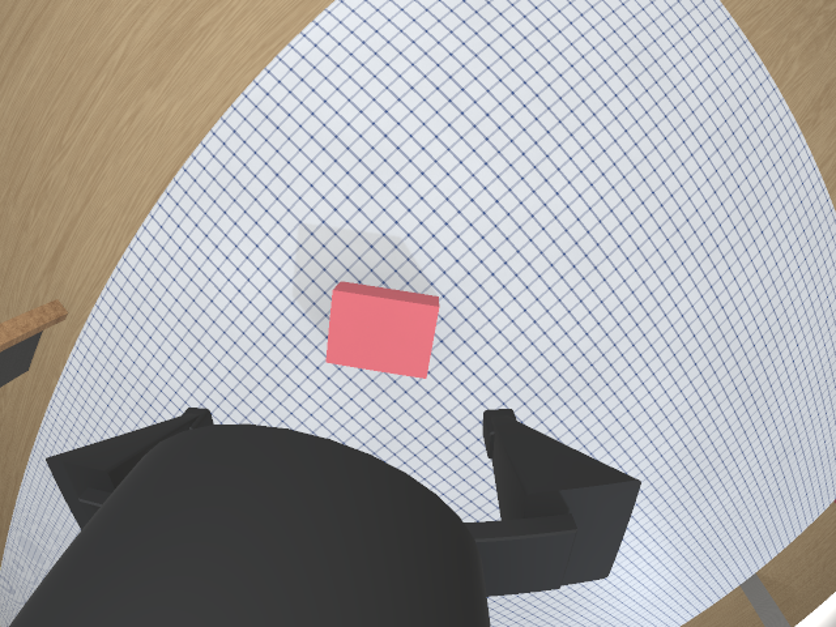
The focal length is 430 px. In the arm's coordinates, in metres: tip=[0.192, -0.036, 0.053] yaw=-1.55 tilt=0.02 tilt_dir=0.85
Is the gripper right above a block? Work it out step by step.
Block: pixel (382, 329)
Going straight down, the gripper lands at: (372, 334)
Offset right in the picture ≈ 0.005 m
Offset up in the picture ≈ 0.003 m
Picture right, in the arm's axes = (cos(yaw), sin(yaw)) = (cos(-1.55), sin(-1.55)) = (0.021, -1.000)
Picture up, in the arm's axes = (-sin(yaw), cos(yaw)) = (1.000, 0.021)
Move = offset right × picture right + offset up × picture up = 0.005 × (0.021, -1.000) + 0.003 × (1.000, 0.021) = (0.003, -0.005) m
Goal = tip + move = (0.192, -0.036) + (0.003, -0.005) = (0.195, -0.041) m
Distance to move = √(0.003² + (-0.005)²) = 0.006 m
Lined up (within 0.02 m)? 0.006 < 0.02, so yes
